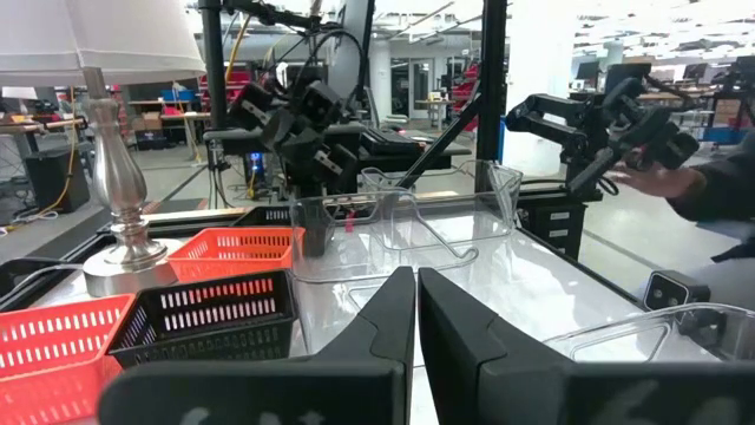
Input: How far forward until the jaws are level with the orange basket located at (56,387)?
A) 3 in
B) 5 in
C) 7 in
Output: B) 5 in
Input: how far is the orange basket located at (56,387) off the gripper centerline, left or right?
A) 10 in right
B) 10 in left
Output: B) 10 in left
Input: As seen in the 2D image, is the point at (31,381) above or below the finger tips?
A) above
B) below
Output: B) below
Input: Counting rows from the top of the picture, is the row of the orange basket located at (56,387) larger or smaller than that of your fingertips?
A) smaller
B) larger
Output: B) larger
